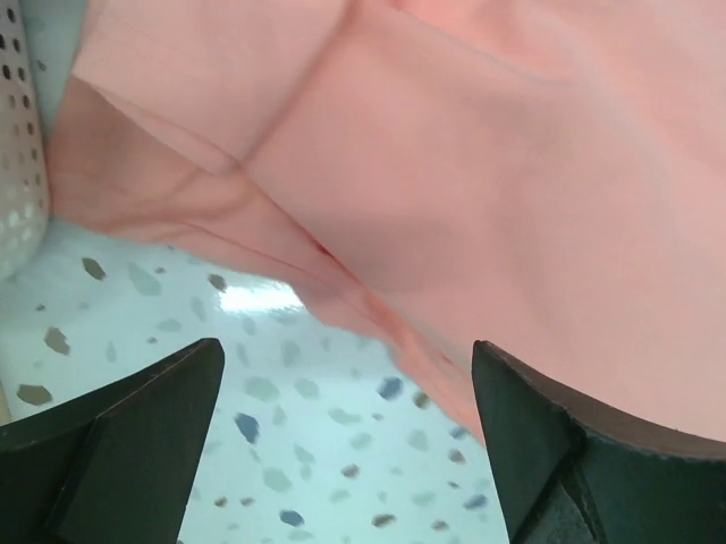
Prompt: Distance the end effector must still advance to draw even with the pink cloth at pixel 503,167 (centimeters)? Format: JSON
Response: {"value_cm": 11.0}

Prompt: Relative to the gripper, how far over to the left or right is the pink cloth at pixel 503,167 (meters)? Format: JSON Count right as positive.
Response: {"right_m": 0.076}

